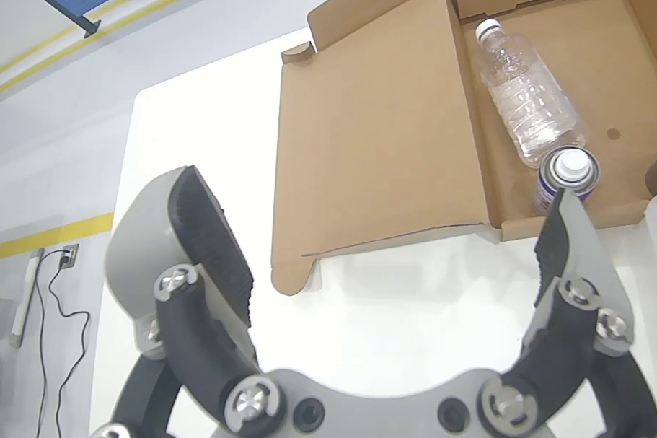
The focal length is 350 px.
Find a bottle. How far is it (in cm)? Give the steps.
Location: (536, 112)
Edge pixels: (494, 102), (551, 74)
Span in the image = sqrt((551 - 494)^2 + (102 - 74)^2) = 64 px
True span ≈ 6.2 cm
Depth = focal length * true span / span in the image = 350 * 6.2 / 64 = 33.9 cm
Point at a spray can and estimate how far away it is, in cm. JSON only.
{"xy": [569, 167], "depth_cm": 25.9}
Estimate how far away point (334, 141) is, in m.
0.43
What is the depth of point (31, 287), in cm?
158.1
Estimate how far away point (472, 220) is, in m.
0.31
